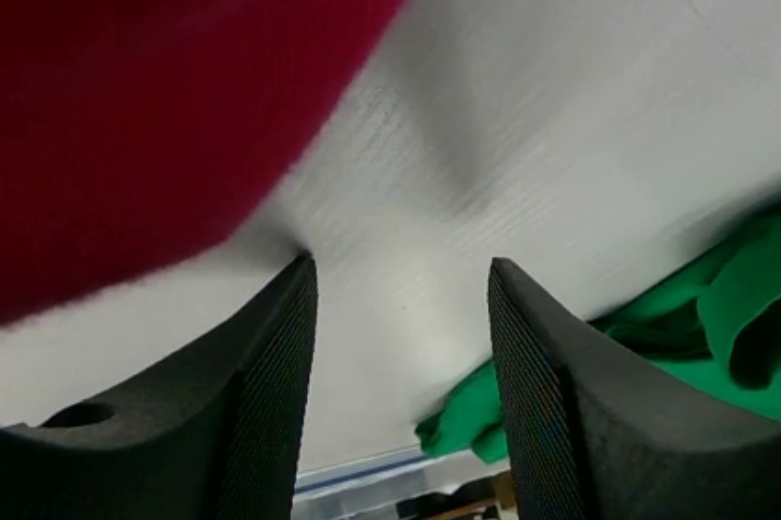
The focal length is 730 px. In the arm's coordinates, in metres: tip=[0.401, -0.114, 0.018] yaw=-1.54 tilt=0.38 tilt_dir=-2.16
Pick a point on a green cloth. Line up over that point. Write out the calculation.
Green cloth: pixel (722, 317)
Spot straight below the gripper: (390, 242)
Error right in the image ≈ 0.091 m
Error up in the image ≈ -0.066 m
Image right, in the arm's axes = (cos(yaw), sin(yaw)) = (cos(-1.54), sin(-1.54)) = (0.031, -1.000)
Image up, in the arm's axes = (-sin(yaw), cos(yaw)) = (1.000, 0.031)
Move = error right × image right + error up × image up = 0.091 × (0.031, -1.000) + (-0.066) × (1.000, 0.031) = (-0.063, -0.093) m
Target = tip + move = (0.401, -0.114) + (-0.063, -0.093) = (0.338, -0.207) m
Length of the move = √((-0.063)² + (-0.093)²) = 0.112 m
Lined up to begin with (within 0.02 m)? 0.112 ≥ 0.02, so no
